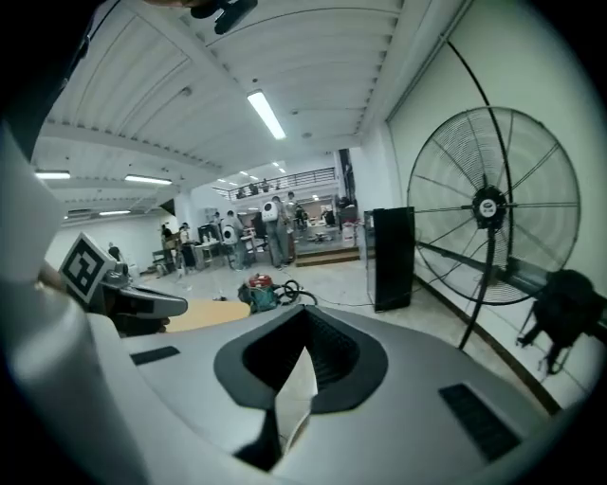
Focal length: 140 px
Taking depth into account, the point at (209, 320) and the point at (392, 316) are 1.8 m apart.
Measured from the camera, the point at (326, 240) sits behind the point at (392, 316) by 3.1 m.
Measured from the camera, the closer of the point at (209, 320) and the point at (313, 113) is the point at (209, 320).
